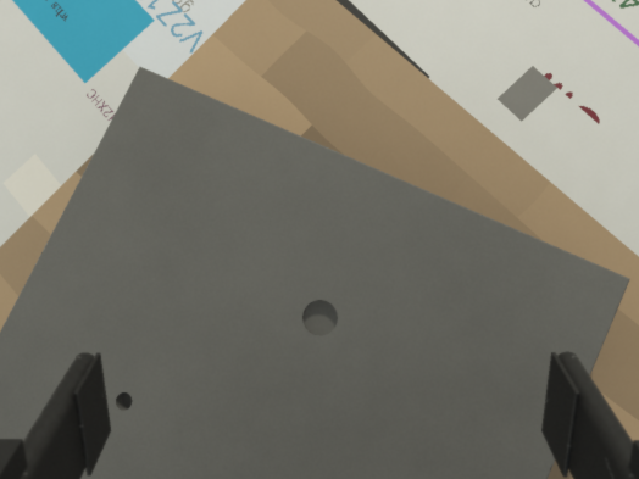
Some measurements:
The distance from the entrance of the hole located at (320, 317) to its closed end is 0.003 m.
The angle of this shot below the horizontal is 80 deg.
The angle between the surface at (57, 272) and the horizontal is 0 deg.
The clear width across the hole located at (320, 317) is 0.011 m.
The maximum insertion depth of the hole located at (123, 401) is 0.006 m.
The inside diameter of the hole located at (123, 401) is 0.006 m.
